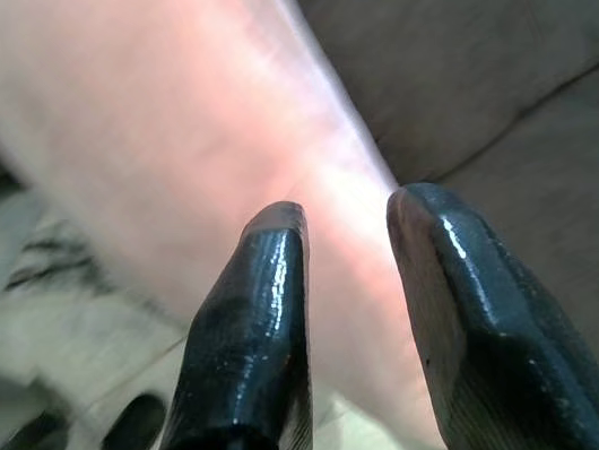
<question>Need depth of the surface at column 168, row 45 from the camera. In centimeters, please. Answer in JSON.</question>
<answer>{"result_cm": 18.0}</answer>
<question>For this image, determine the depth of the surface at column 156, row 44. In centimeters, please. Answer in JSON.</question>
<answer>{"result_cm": 17.9}</answer>
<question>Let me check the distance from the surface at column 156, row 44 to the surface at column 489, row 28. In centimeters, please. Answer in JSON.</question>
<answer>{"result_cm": 27.1}</answer>
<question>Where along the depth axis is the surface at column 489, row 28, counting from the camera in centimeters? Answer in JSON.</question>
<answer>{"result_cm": 34.2}</answer>
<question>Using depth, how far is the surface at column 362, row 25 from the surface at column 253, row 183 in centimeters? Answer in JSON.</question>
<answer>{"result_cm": 19.8}</answer>
